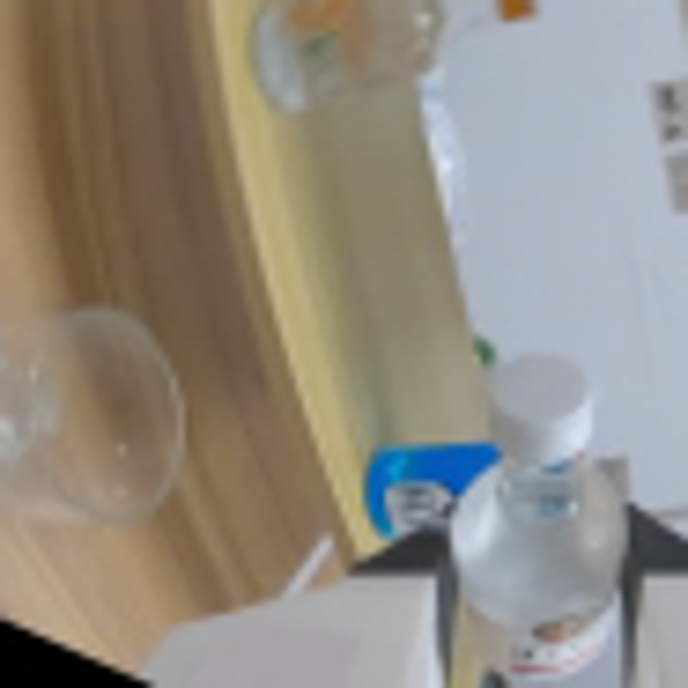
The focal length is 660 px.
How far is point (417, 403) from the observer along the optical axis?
0.313m

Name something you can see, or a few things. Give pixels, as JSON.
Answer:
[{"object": "clear cap", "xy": [543, 410]}, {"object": "clear empty glass tumbler", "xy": [40, 410]}]

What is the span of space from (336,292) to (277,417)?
9.70 inches

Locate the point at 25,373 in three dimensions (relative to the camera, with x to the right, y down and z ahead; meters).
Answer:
(-0.084, 0.012, 0.154)

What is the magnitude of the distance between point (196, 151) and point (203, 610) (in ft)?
0.971

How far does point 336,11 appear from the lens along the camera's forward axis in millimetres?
189

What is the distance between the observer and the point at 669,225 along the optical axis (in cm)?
177.6

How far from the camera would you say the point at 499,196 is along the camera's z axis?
197.8 centimetres

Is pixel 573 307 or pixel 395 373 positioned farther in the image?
pixel 573 307

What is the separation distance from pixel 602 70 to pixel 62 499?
1948 mm

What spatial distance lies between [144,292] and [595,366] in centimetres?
192.7

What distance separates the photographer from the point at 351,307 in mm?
263

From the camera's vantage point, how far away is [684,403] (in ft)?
6.456

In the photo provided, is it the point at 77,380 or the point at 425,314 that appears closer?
the point at 77,380

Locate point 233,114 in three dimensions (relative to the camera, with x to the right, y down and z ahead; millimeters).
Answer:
(-39, -71, 200)

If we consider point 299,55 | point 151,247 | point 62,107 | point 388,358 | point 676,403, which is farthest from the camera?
point 676,403

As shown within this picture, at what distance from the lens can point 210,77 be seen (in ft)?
0.649

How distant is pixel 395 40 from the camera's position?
187mm
